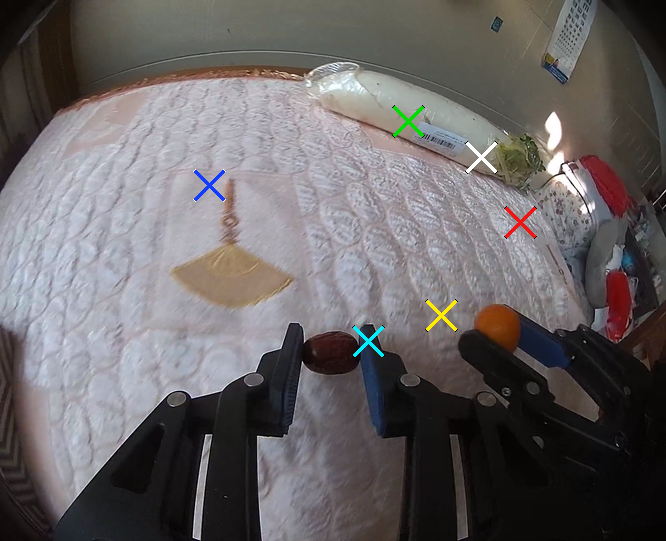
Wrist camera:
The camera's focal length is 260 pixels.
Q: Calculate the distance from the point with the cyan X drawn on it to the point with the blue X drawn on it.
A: Roughly 16.3 cm in a straight line.
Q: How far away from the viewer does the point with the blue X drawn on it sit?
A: About 17.7 cm from the camera.
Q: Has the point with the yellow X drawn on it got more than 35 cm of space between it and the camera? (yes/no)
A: no
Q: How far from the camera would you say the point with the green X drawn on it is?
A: Close to 23.1 cm.
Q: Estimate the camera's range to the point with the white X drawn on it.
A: I'd say 24.3 cm.
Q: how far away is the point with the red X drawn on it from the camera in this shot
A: It's roughly 25.6 cm from the lens.
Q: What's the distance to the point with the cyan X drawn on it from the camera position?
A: Estimated at 10.5 cm.
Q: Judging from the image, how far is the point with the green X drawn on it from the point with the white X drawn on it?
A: Roughly 10.0 cm in a straight line.
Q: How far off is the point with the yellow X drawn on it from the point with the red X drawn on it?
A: About 20.9 cm.
